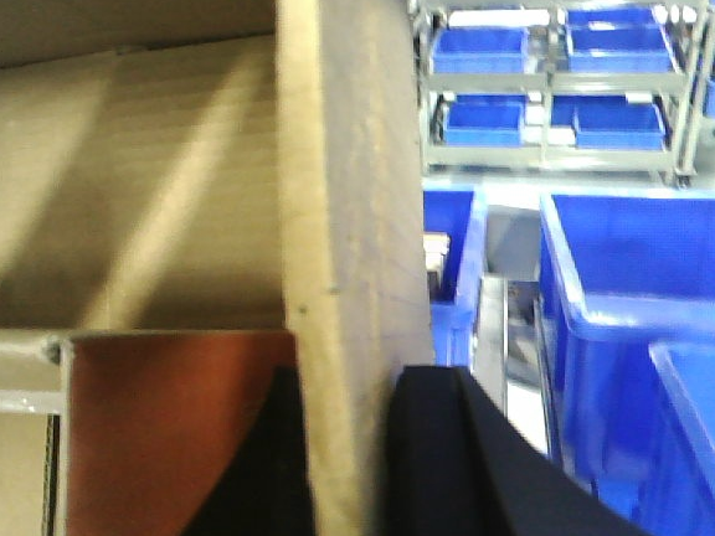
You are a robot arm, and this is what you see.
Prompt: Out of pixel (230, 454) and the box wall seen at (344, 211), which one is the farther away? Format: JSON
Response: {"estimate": "pixel (230, 454)"}

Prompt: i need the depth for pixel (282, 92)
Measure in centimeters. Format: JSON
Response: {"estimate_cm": 7.5}

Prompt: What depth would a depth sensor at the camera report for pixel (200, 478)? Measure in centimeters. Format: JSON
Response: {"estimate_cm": 16.0}

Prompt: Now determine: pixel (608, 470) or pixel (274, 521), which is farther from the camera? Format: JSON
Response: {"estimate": "pixel (608, 470)"}

